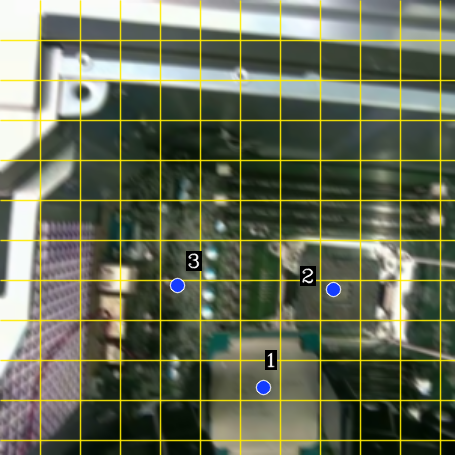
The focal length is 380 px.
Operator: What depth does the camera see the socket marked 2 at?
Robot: 27.0 cm.
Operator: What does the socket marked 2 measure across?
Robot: 5.8 cm.
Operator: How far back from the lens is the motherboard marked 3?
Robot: 27.1 cm.
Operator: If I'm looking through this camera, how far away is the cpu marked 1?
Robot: 14.8 cm.
